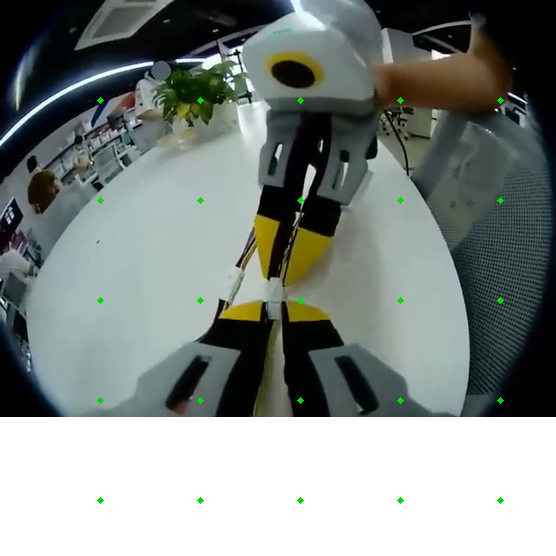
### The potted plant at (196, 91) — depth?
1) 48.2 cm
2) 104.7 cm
1

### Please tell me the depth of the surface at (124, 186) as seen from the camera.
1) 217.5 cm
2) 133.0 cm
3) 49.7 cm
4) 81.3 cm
3

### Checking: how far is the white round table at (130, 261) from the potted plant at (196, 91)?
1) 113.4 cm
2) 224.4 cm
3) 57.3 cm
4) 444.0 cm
3

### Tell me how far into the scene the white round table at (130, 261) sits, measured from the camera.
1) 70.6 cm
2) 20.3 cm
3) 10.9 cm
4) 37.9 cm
2

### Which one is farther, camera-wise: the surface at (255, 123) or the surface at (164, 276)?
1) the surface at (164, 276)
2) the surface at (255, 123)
2

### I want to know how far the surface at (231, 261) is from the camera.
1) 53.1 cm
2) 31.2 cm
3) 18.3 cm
3

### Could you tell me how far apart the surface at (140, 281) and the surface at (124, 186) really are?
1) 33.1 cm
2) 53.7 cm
2

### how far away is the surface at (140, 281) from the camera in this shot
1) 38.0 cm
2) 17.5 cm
2

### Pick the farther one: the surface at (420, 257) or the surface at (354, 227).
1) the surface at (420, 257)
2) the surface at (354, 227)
2

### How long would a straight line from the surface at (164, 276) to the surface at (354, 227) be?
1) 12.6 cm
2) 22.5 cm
2

